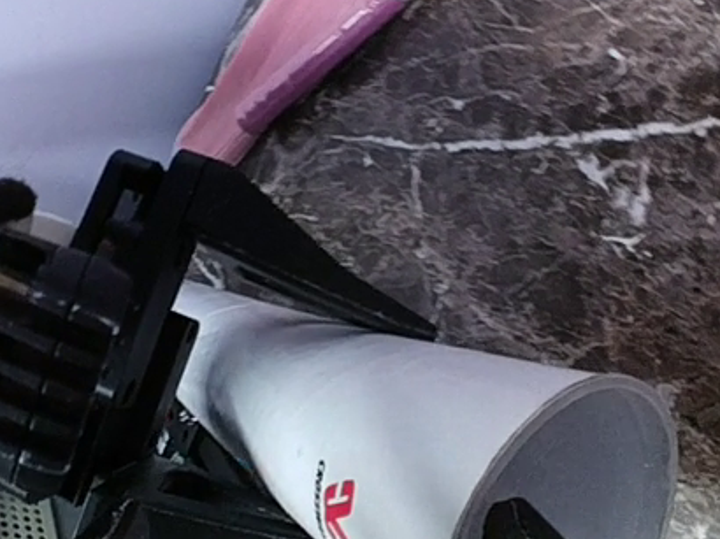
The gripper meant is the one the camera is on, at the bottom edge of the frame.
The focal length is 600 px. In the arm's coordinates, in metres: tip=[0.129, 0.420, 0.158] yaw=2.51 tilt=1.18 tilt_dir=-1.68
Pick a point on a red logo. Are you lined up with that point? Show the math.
Red logo: at (339, 494)
Spot straight below the gripper: (375, 530)
Error right in the picture ≈ -0.012 m
Error up in the picture ≈ 0.008 m
Picture right, in the arm's axes = (cos(yaw), sin(yaw)) = (cos(2.51), sin(2.51)) = (-0.807, 0.590)
Picture up, in the arm's axes = (-sin(yaw), cos(yaw)) = (-0.590, -0.807)
Move = error right · picture right + error up · picture up = -0.012 · (-0.807, 0.590) + 0.008 · (-0.590, -0.807) = (0.005, -0.014) m
Goal = tip + move = (0.129, 0.420) + (0.005, -0.014) = (0.134, 0.406) m
Distance to move = √(0.005² + (-0.014)²) = 0.015 m
Lined up (within 0.02 m)? 0.015 < 0.02, so yes
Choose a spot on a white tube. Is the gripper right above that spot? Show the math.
White tube: at (383, 438)
Spot straight below the gripper: (375, 530)
Error right in the picture ≈ 0.001 m
Error up in the picture ≈ 0.018 m
Picture right, in the arm's axes = (cos(yaw), sin(yaw)) = (cos(2.51), sin(2.51)) = (-0.807, 0.590)
Picture up, in the arm's axes = (-sin(yaw), cos(yaw)) = (-0.590, -0.807)
Move = error right · picture right + error up · picture up = 0.001 · (-0.807, 0.590) + 0.018 · (-0.590, -0.807) = (-0.011, -0.014) m
Goal = tip + move = (0.129, 0.420) + (-0.011, -0.014) = (0.118, 0.406) m
Distance to move = √((-0.011)² + (-0.014)²) = 0.018 m
Lined up (within 0.02 m)? 0.018 < 0.02, so yes
